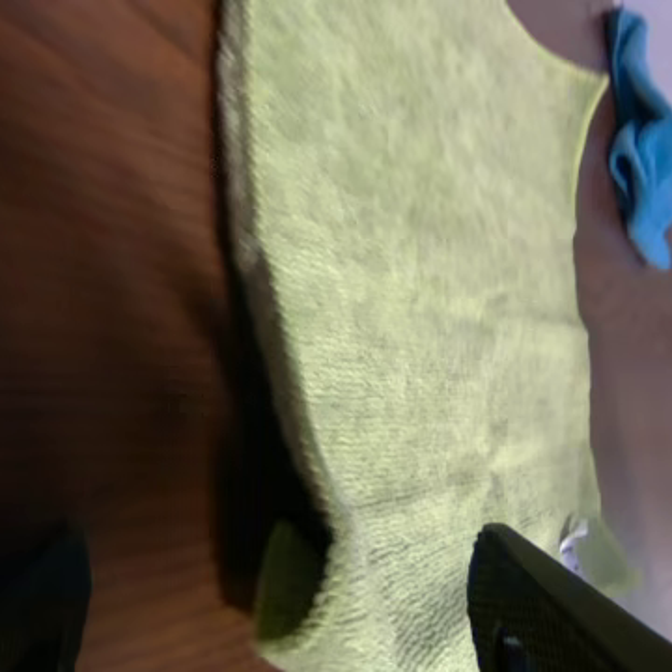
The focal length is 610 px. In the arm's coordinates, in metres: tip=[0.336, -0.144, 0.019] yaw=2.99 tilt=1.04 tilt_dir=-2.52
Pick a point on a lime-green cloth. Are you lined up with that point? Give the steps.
Lime-green cloth: pixel (407, 114)
Going straight down, the gripper lands at: (144, 533)
Error right in the picture ≈ 0.099 m
Error up in the picture ≈ 0.131 m
Picture right, in the arm's axes = (cos(yaw), sin(yaw)) = (cos(2.99), sin(2.99)) = (-0.989, 0.151)
Picture up, in the arm's axes = (-sin(yaw), cos(yaw)) = (-0.151, -0.989)
Move = error right × picture right + error up × picture up = 0.099 × (-0.989, 0.151) + 0.131 × (-0.151, -0.989) = (-0.118, -0.115) m
New position = tip + move = (0.336, -0.144) + (-0.118, -0.115) = (0.218, -0.259) m
Distance to move = √((-0.118)² + (-0.115)²) = 0.165 m
Lined up (within 0.02 m)? 0.165 ≥ 0.02, so no
